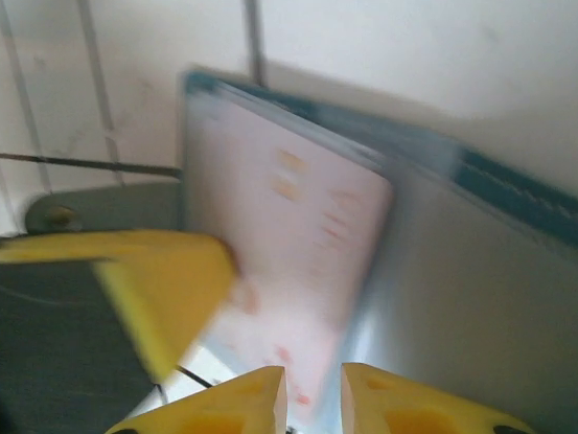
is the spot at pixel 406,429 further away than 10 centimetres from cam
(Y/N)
N
